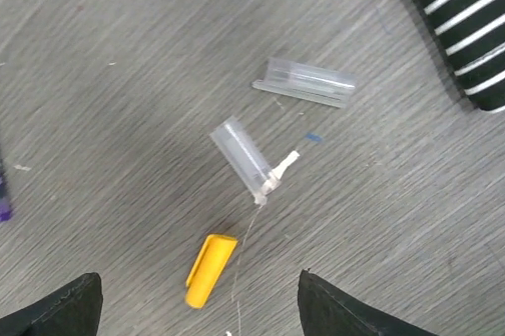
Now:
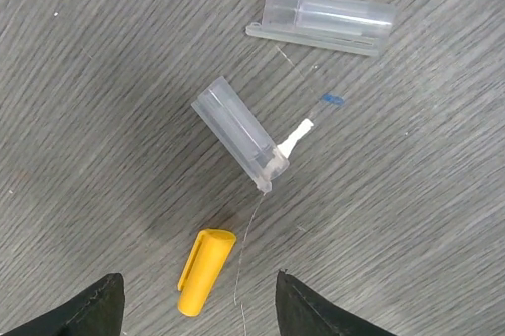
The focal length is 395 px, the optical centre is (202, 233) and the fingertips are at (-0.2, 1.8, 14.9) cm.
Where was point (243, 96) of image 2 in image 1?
[248, 131]
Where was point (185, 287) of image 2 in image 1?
[192, 284]
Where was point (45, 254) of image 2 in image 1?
[74, 252]
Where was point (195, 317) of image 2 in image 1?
[198, 312]
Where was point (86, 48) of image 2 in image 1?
[132, 89]
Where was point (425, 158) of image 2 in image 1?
[381, 184]
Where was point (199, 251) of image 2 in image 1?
[206, 252]
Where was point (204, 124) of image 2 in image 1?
[218, 150]
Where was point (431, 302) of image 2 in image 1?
[390, 301]
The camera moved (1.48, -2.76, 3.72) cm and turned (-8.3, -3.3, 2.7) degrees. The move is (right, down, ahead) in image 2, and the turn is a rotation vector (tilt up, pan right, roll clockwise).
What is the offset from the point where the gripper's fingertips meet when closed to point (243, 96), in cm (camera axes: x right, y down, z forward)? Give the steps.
In image 1: (248, 131)
Lens distortion: small
Without the rotation = (248, 131) rotated by (8.3, 3.3, -2.7) degrees = (268, 63)
Disparity in y = 63 - 96 = -33 px
Pixels from centre = 63 - 233 = -170 px
Depth = (focal length * move down - pixels from centre * move ahead) / disparity = (395 * (-2.76) - (-170) * 3.72) / (-33) = (-1090.2 - (-632.4)) / (-33) = -457.8 / (-33) = 13.9 cm
Right of the camera = (x - centre x) * depth / focal length = (243 - 202) * 13.9 / 395 = 1.4 cm
Down from the camera = (y - centre y) * depth / focal length = (96 - 233) * 13.9 / 395 = -4.8 cm
Offset = (right, down, depth) - fingertips = (1.4, -4.8, 13.9) - (-0.2, 1.8, 14.9) = (1.6, -6.6, -1.0) cm
Between the fingers? no
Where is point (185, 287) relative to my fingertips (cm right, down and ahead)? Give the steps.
In image 1: (192, 284)
Lens distortion: small
Without the rotation = (192, 284) rotated by (8.3, 3.3, -2.7) degrees = (216, 226)
Disparity in y = 226 - 287 = -61 px
Pixels from centre = 226 - 233 = -7 px
Depth = (focal length * move down - pixels from centre * move ahead) / disparity = (395 * (-2.76) - (-7) * 3.72) / (-61) = (-1090.2 - (-26.04)) / (-61) = -1064.16 / (-61) = 17.4 cm
Right of the camera = (x - centre x) * depth / focal length = (185 - 202) * 17.4 / 395 = -0.7 cm
Down from the camera = (y - centre y) * depth / focal length = (287 - 233) * 17.4 / 395 = 2.4 cm
Offset = (right, down, depth) - fingertips = (-0.7, 2.4, 17.4) - (-0.2, 1.8, 14.9) = (-0.5, 0.6, 2.5) cm
Between the fingers? no
